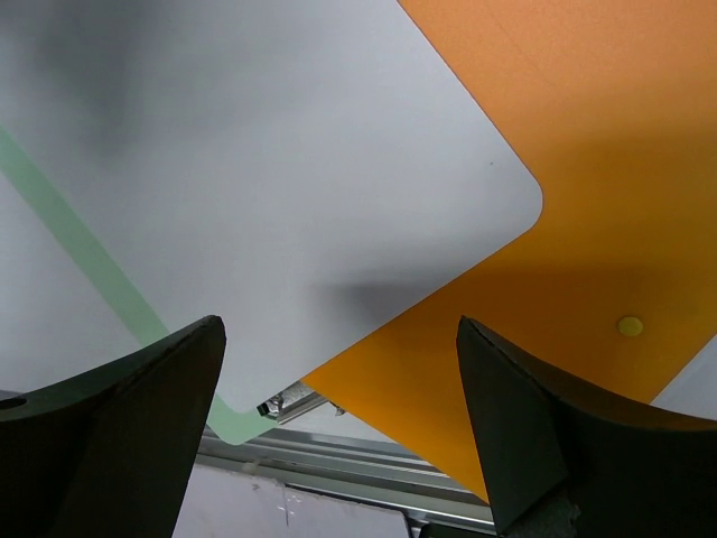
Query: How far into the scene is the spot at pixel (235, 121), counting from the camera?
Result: 200 mm
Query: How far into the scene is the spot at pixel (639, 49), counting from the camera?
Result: 134 mm
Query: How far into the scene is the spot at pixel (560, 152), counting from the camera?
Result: 153 mm
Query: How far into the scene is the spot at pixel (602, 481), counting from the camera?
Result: 61 mm
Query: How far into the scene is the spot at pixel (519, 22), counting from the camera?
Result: 144 mm
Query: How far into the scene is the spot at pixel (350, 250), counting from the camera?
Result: 201 mm
